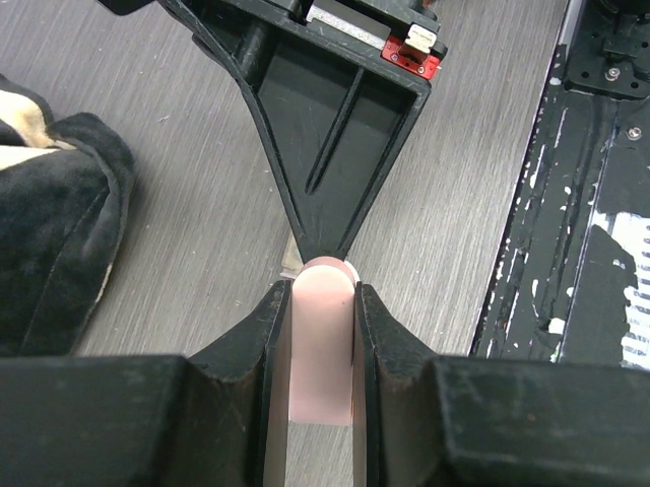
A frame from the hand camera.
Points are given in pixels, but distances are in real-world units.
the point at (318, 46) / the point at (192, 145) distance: 27.8 centimetres
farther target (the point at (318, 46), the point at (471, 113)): The point at (471, 113)
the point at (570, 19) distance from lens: 36.3 centimetres
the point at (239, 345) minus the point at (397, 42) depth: -4.8 centimetres
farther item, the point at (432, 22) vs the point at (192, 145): The point at (192, 145)
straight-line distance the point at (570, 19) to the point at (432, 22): 33.3 centimetres
